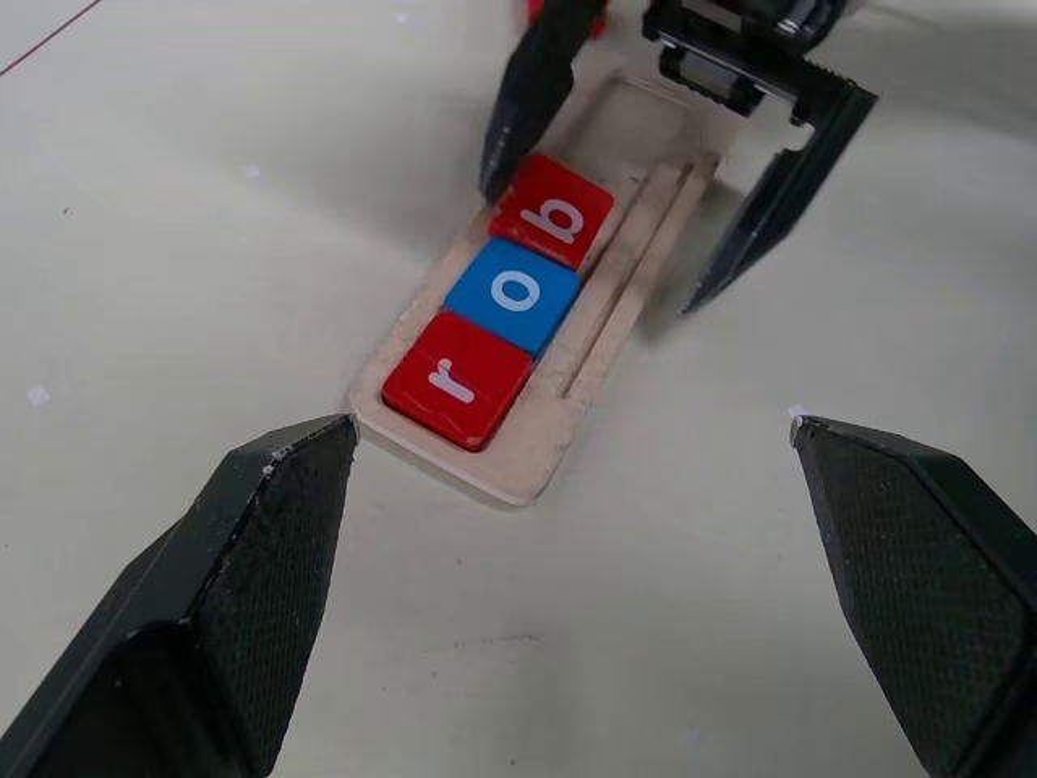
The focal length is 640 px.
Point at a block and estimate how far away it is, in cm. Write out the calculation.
Position in the image: (512, 290)
Edge pixels: (469, 268), (561, 319)
Size in the image = sqrt((561 - 469)^2 + (319 - 268)^2) = 105 px
Real size ≈ 3.1 cm
Distance from the camera = focal length * real size / size in the image = 640 * 3.1 / 105 = 18.9 cm
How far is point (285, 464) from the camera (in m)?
0.08
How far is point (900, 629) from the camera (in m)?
0.08
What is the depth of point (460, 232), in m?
0.20
